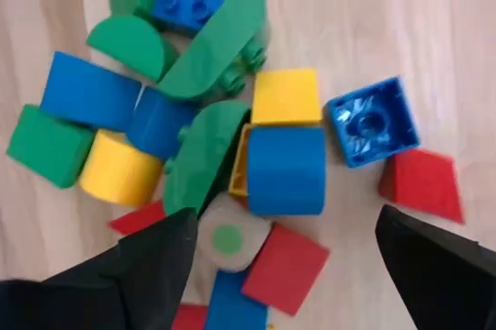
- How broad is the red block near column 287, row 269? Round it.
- Roughly 0.03m.
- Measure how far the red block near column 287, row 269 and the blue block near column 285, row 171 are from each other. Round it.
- The distance is about 0.05m.
